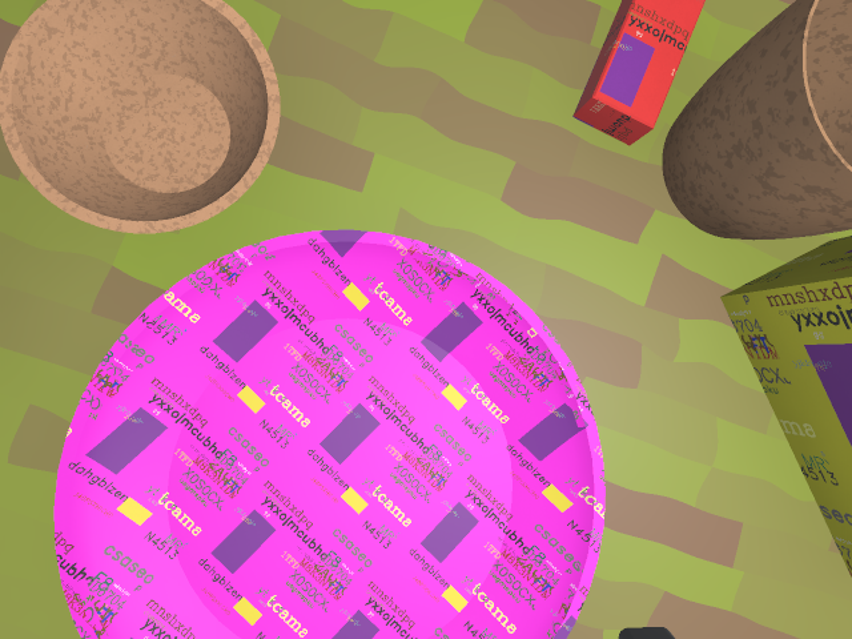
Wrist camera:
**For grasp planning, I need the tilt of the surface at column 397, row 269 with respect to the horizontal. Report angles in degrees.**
33

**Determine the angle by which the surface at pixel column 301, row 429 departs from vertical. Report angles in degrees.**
90

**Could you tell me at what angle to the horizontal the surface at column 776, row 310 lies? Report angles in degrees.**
90

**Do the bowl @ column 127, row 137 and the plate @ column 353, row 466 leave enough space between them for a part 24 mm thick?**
no

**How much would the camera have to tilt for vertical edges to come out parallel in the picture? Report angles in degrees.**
81

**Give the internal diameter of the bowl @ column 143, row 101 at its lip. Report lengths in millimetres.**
79

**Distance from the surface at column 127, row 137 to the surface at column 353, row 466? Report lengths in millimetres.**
147

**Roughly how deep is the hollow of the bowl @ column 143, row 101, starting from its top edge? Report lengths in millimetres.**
28

